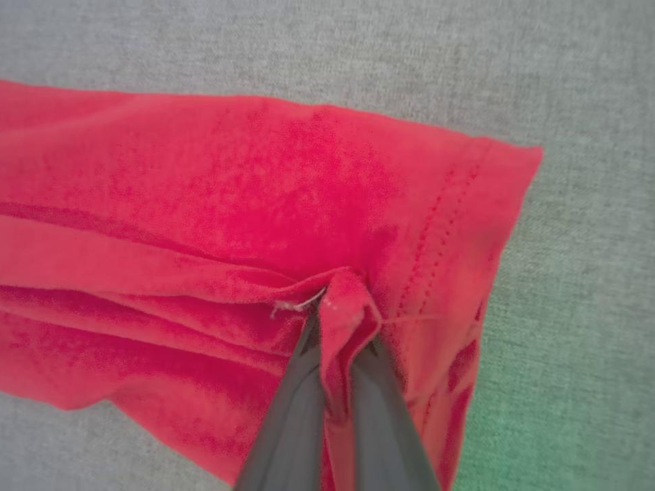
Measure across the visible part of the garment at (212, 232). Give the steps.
True size: about 11.8 cm
Opposite edges: (197, 463), (221, 96)
Size in pixels = sqrt((221 - 197)^2 + (463 - 96)^2) = 368 px
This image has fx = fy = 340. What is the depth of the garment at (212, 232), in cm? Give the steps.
Depth = focal length * true size / size in pixels = 340 * 11.8 / 368 = 10.9 cm
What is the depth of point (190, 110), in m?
0.108
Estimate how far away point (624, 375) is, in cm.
9.1
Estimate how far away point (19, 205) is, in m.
0.119
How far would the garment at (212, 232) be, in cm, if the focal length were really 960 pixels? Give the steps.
Depth = focal length * true size / size in pixels = 960 * 11.8 / 368 = 30.8 cm
